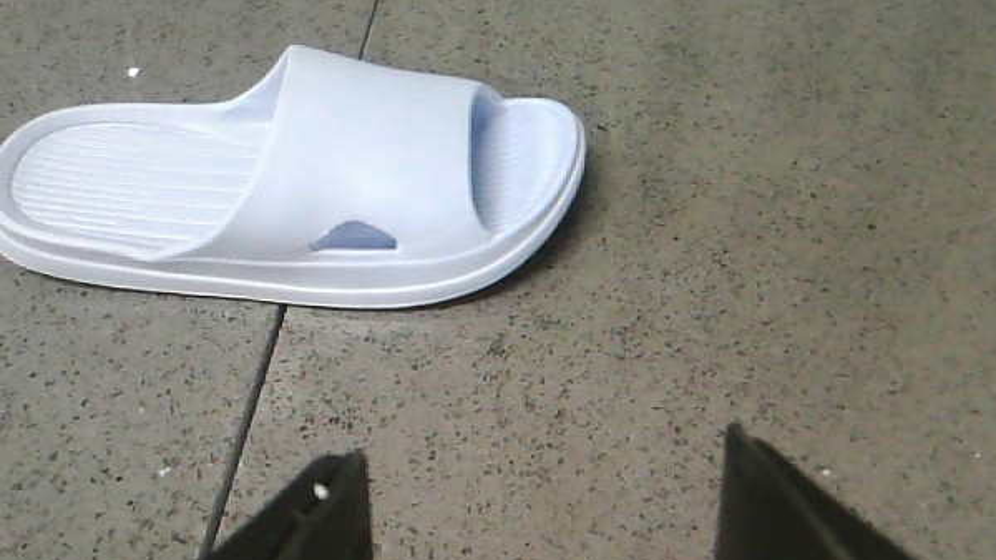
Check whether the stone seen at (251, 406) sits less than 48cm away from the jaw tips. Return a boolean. True
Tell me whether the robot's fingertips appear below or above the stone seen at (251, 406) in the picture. Below
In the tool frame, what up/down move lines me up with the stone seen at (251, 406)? Down 7.3cm
